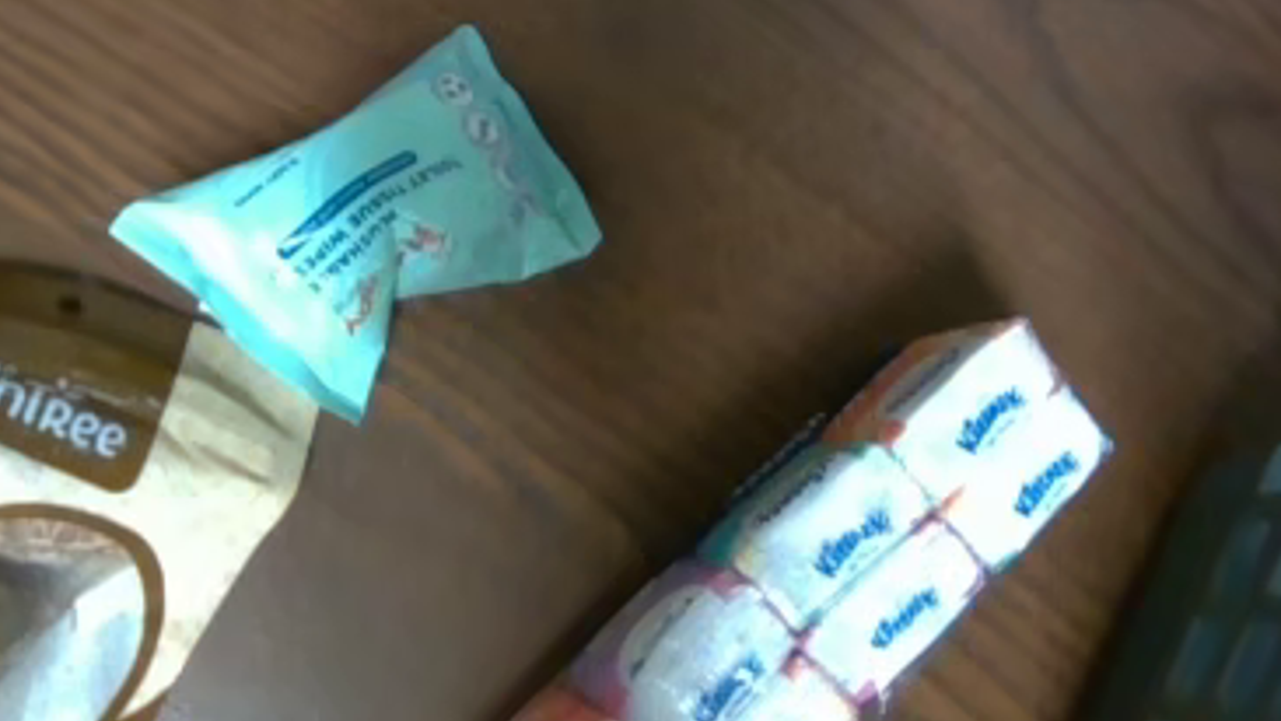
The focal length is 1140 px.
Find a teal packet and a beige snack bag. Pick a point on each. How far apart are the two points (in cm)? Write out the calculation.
Teal packet: at (421, 204), depth ≈ 32.6 cm
Beige snack bag: at (57, 435), depth ≈ 31.1 cm
Offset across the image ≈ 11.9 cm
Depth offset = 32.6 − 31.1 = 1.5 cm
Total distance = √(offset across the image² + depth offset²) = √(11.9² + 1.5²) = 12.0 cm
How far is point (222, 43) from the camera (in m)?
0.363
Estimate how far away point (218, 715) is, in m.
0.354
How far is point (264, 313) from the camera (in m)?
0.322
